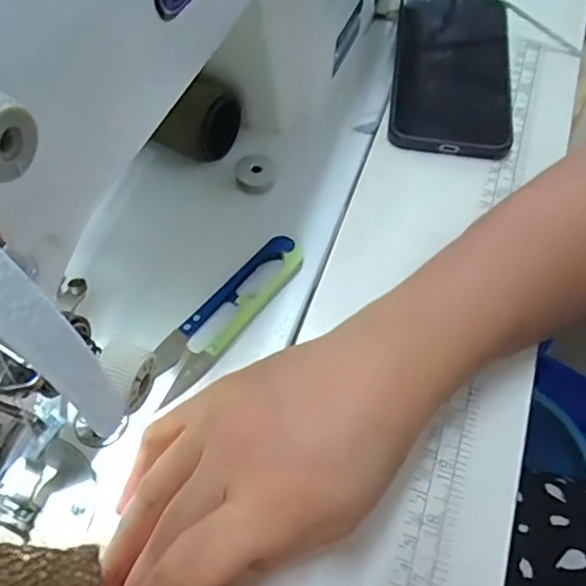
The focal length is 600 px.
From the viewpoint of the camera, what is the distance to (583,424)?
790 mm

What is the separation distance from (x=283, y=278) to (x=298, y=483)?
139mm

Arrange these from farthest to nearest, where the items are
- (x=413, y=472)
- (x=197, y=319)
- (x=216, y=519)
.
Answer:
(x=197, y=319) > (x=413, y=472) > (x=216, y=519)

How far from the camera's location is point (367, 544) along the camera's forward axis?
10.30 inches

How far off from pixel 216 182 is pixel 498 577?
0.251 meters

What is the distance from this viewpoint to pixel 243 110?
37.1 centimetres

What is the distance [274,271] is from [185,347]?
0.207 feet

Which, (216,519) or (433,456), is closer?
(216,519)

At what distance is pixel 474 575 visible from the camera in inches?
9.97

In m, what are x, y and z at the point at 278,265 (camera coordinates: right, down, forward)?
(-0.008, -0.015, 0.329)

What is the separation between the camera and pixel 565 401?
77.2 cm

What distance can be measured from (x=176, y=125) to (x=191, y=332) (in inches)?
5.60

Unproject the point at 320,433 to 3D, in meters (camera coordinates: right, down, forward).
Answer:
(0.010, 0.051, 0.217)

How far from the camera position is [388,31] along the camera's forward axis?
45.4cm

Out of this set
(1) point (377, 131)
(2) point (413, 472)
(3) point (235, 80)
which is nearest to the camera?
(2) point (413, 472)

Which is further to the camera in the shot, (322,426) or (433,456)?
(433,456)

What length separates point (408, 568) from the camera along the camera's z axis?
0.254m

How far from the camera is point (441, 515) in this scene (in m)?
0.266

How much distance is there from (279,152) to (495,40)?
0.650 feet

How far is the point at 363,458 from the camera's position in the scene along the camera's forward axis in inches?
8.47

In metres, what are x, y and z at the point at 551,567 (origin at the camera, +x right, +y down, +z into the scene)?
(0.167, 0.178, 0.387)

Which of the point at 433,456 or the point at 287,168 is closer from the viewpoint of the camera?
the point at 433,456

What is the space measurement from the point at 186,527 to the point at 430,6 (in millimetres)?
413
